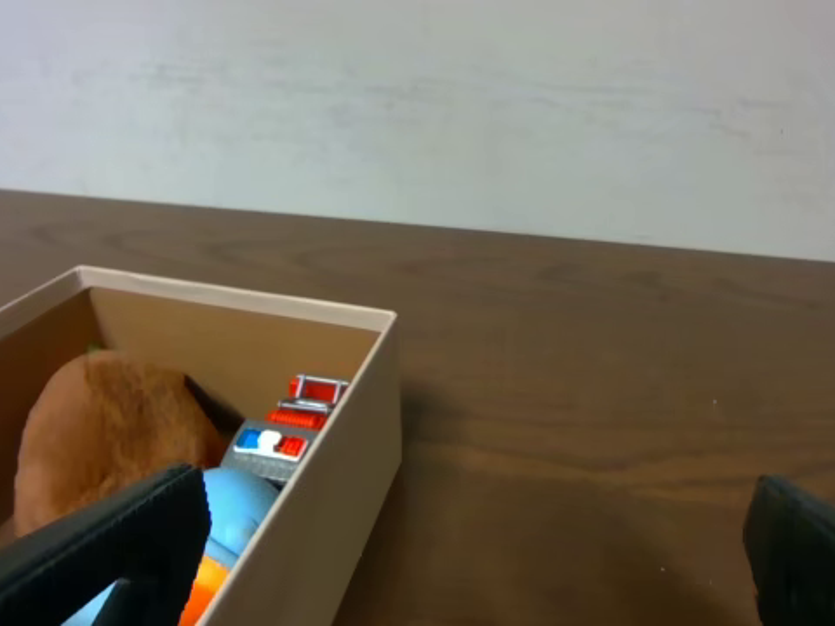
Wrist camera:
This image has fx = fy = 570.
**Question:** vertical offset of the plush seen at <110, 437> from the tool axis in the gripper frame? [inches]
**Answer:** 3in down

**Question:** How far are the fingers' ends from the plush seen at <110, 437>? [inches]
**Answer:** About 8in

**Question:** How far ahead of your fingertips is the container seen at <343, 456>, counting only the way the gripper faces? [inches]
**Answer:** About 4in

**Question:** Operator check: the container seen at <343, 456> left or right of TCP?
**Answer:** Left

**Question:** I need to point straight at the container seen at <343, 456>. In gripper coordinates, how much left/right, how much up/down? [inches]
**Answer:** 2in left and 3in down

